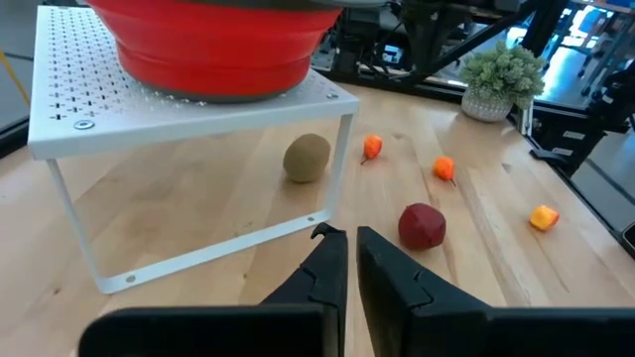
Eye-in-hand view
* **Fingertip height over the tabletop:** 15 cm
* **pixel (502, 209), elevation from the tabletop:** 0 cm
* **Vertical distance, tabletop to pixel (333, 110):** 13 cm
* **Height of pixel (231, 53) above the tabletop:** 18 cm
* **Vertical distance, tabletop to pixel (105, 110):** 14 cm
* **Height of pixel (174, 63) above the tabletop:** 17 cm
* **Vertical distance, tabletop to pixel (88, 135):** 13 cm
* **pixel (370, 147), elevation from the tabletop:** 2 cm
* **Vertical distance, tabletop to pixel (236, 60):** 17 cm
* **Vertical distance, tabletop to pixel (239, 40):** 19 cm
